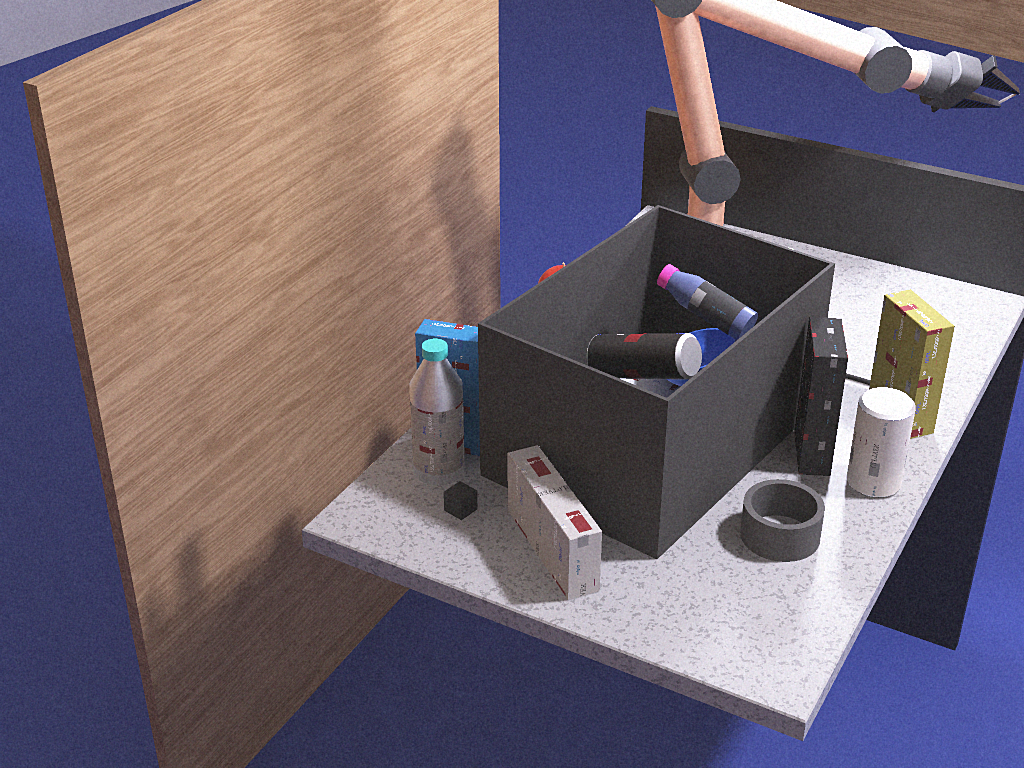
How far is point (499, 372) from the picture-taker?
1.696 m

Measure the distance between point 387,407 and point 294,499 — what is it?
26.2 centimetres

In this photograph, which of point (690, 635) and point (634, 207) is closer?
point (690, 635)

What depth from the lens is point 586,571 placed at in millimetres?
1601

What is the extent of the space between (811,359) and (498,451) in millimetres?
390

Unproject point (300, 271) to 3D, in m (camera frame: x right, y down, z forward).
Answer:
(-0.303, -0.161, 2.089)

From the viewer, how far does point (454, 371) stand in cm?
173.4

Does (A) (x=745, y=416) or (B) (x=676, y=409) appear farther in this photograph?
(A) (x=745, y=416)

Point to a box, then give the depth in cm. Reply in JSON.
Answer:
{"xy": [913, 355], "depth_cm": 181.2}

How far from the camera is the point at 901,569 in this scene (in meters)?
2.524

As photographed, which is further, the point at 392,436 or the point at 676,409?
the point at 392,436

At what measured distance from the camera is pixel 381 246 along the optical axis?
2268 mm

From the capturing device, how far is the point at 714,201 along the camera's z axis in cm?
216.0

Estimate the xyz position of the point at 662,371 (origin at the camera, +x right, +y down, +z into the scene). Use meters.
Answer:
(0.173, -0.014, 1.673)

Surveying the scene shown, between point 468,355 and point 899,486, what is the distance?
21.47 inches

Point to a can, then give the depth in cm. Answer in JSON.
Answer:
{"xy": [645, 355], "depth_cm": 168.0}

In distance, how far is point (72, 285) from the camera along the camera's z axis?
5.544ft

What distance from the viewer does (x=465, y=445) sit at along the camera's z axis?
1833mm

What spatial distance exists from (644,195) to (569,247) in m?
1.378
